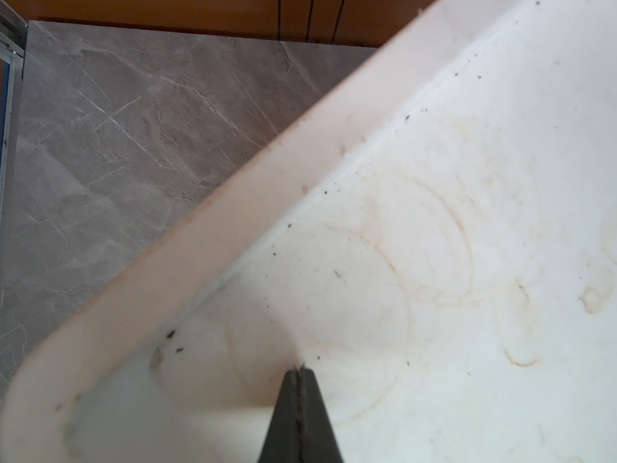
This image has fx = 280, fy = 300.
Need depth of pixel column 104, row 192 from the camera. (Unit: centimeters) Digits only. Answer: 32.2
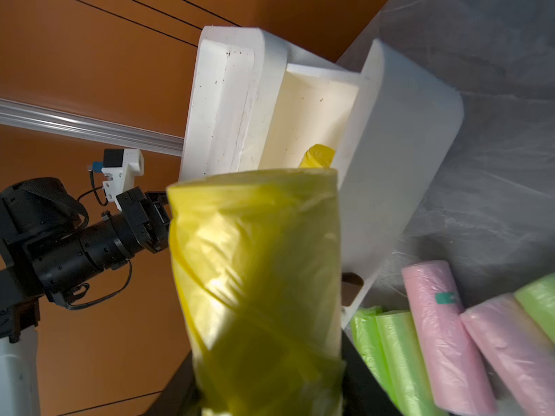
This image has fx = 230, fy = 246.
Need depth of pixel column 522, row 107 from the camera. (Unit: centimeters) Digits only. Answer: 23.2
